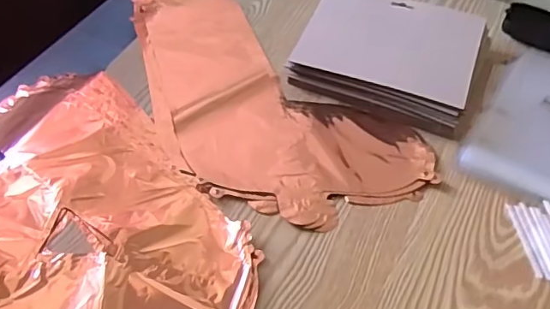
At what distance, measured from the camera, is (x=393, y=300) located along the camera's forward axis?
18.79 inches

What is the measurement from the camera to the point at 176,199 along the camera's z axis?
0.513m

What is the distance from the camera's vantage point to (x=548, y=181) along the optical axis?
59.0 cm

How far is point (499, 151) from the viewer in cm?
61.1

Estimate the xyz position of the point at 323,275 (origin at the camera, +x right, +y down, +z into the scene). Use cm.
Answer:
(4.2, 11.3, 48.3)

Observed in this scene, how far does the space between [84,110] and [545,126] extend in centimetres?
52.3

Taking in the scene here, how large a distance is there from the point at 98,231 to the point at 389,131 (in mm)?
340

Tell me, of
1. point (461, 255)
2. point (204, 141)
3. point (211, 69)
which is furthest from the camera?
point (211, 69)

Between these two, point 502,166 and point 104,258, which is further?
point 502,166

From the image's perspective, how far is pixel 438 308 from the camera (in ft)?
1.564

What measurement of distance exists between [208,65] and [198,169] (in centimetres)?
17.3

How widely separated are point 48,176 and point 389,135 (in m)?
0.380

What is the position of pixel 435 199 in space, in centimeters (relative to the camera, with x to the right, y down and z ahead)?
(15.7, 4.7, 55.8)

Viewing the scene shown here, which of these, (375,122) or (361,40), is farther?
(361,40)

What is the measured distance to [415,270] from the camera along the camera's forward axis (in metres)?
0.500

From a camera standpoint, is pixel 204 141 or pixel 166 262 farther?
pixel 204 141

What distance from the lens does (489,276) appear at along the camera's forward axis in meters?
0.505

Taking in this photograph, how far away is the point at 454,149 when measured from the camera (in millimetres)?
607

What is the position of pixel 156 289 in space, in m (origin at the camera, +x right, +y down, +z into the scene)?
(-0.107, 0.122, 0.441)

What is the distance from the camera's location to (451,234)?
1.743 feet

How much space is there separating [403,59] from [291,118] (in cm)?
18.4

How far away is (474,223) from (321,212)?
0.482 feet

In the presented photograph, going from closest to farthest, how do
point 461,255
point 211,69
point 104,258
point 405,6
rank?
1. point 104,258
2. point 461,255
3. point 211,69
4. point 405,6
